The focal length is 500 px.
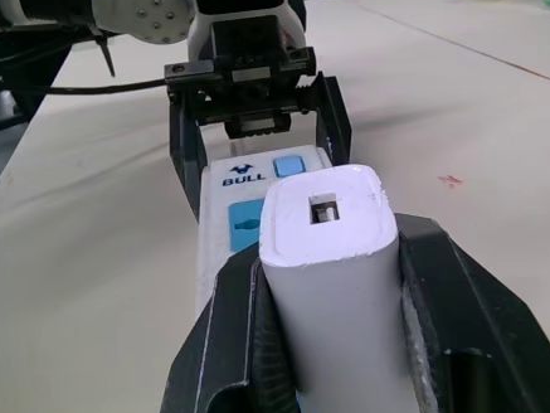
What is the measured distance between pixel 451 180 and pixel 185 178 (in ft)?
0.42

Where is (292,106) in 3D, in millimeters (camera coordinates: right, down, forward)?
(10, -53, 268)

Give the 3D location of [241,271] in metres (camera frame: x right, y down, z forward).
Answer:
(-0.005, 0.011, 0.081)

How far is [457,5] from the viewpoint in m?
0.55

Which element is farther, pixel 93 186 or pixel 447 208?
pixel 93 186

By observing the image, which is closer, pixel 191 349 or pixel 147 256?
pixel 191 349

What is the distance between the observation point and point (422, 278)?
0.07 m

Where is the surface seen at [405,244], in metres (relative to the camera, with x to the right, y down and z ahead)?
(0.021, 0.006, 0.078)

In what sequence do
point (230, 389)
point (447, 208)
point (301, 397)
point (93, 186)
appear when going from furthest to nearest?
point (93, 186)
point (447, 208)
point (301, 397)
point (230, 389)

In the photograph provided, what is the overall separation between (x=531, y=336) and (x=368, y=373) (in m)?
0.03

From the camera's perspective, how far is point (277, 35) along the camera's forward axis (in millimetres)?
259

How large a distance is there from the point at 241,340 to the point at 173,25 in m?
0.29

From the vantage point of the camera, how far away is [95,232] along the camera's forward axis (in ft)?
0.88

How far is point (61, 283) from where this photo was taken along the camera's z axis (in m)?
0.23

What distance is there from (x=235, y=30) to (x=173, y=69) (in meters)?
0.04

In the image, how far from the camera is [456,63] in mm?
391

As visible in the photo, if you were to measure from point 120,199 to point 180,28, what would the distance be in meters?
0.12

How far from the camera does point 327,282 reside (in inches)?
2.88

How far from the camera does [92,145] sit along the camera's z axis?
362 millimetres

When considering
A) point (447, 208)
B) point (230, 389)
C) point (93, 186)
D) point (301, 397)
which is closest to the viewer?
point (230, 389)

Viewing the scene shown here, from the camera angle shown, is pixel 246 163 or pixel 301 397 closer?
pixel 301 397

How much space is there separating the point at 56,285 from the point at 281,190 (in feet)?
0.58

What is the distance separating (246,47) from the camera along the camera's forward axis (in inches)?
10.08
